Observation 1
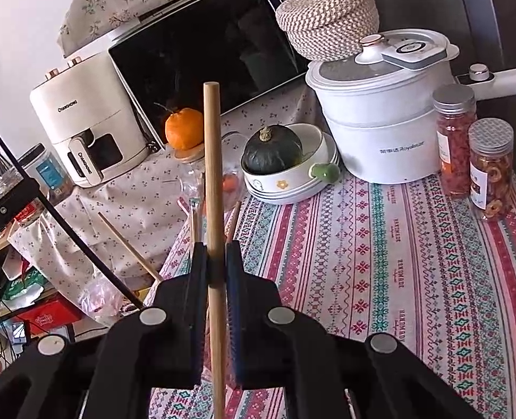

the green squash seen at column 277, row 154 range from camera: 51.6 cm
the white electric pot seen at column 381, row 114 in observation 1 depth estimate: 39.0 cm
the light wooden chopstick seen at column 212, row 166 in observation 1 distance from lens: 12.1 cm
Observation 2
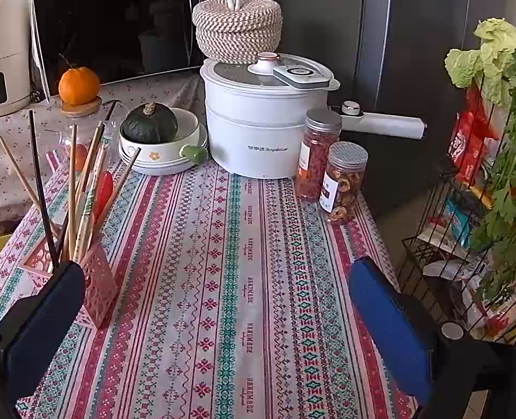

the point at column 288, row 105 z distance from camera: 47.8 cm
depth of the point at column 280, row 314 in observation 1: 8.5 cm
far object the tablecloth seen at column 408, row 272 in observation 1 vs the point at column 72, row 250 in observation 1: the point at column 72, row 250 in observation 1
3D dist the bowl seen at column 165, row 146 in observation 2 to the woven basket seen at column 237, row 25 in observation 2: 23.8 cm
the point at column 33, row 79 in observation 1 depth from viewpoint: 76.5 cm
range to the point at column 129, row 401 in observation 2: 28.0 cm
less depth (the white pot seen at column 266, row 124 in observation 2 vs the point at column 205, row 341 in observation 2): the point at column 205, row 341 in observation 2
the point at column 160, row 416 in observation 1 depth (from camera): 32.8 cm
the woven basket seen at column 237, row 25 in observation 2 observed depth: 47.6 cm
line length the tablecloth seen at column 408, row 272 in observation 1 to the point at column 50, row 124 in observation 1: 77.8 cm
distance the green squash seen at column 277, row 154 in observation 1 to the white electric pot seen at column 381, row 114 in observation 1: 18.5 cm
